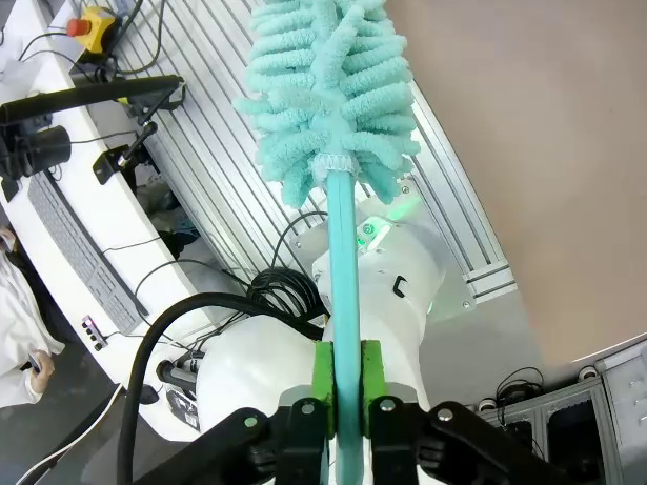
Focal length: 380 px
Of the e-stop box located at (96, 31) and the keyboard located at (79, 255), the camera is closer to the e-stop box.
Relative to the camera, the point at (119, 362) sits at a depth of 98.7 cm.
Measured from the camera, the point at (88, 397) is 104.0 cm away.
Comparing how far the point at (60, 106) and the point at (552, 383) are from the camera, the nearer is the point at (60, 106).
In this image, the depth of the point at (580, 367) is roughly 150.0 cm.
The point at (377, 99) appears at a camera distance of 12.3 cm.
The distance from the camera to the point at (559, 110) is 31.6 cm.
